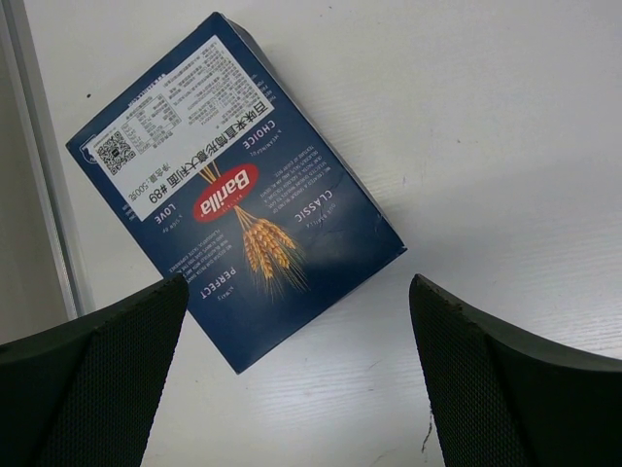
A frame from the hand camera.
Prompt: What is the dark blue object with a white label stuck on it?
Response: It is a box of Barilla pasta.

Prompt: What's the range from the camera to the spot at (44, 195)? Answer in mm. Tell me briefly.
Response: About 360 millimeters.

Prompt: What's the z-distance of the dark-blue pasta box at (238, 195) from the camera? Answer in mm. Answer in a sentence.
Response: I'd estimate 241 millimeters.

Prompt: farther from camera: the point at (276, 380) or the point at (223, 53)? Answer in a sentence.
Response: The farther one is the point at (276, 380).

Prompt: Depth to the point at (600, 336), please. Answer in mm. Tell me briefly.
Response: About 286 millimeters from the camera.

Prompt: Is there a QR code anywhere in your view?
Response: Yes, there is a QR code in view.

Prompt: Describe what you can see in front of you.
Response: A dark blue Barilla box with a white label lies on a pale surface, with two black gripper fingers reaching in from the bottom of the view.

